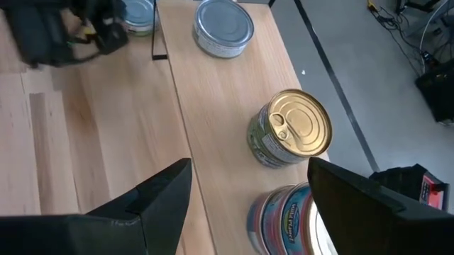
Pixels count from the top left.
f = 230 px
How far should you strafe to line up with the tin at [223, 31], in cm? left 2.3
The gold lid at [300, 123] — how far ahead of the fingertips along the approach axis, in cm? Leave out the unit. 15.3
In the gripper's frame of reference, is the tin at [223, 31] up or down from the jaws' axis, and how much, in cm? up 6.8
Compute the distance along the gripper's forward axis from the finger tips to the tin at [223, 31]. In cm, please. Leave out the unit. 24.5
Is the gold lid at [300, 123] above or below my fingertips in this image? above
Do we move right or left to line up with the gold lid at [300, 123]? right
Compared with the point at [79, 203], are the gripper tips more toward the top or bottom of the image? top
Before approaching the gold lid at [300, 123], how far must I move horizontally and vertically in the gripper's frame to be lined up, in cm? right 6.8, then down 3.3
